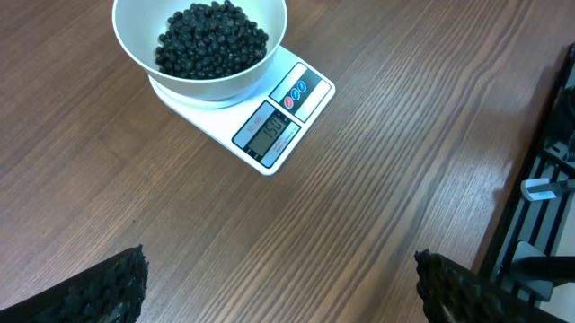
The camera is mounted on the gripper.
How far across, left or right, is the display at (274, 126) from the jaws, in centimetres? Use a full sentence.
Answer: The TCP must translate sideways to align with the display at (274, 126), by 1.7 cm left.
How far is the display at (274, 126) beyond where the jaws currently end, along the gripper axis, in centimetres? Use a full sentence.
Answer: The along-axis distance from the fingertips to the display at (274, 126) works out to 25.6 cm.
Work out how far left or right the bowl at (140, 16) is from the claw. (in centimetres) Use a full sentence.
Answer: Centering the tool tip on the bowl calls for a sideways translation of 15.7 cm left.
How far does the TCP still need to travel forward to reach the level of the bowl, in centimetres? Use a full sentence.
Answer: To be level with the bowl, the gripper must still advance 27.2 cm.
